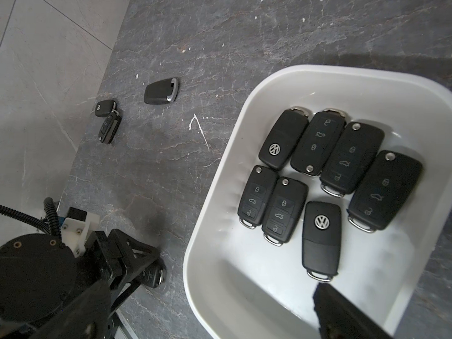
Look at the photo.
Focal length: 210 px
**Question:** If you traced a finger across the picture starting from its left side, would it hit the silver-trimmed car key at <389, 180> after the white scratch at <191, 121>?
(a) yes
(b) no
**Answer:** a

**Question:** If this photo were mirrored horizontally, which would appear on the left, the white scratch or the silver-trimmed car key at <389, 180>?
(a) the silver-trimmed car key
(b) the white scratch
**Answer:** a

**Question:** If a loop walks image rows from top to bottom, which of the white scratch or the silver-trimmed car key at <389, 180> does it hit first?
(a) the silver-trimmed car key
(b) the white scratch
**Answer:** b

